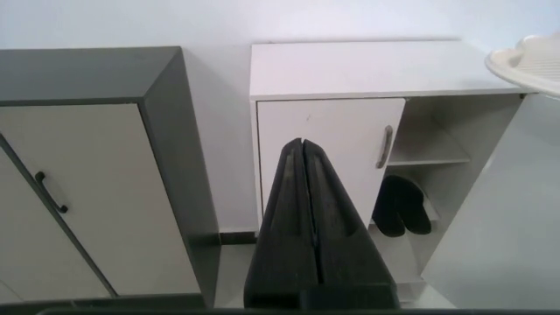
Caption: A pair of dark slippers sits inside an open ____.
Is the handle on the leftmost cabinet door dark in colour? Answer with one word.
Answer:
Yes
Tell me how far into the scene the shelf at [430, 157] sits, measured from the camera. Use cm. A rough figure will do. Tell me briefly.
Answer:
Approximately 66 cm.
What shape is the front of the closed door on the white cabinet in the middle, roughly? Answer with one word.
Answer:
Rectangular
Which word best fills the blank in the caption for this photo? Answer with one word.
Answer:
cabinet
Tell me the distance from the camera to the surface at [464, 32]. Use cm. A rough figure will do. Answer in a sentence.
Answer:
I'd estimate 68 cm.
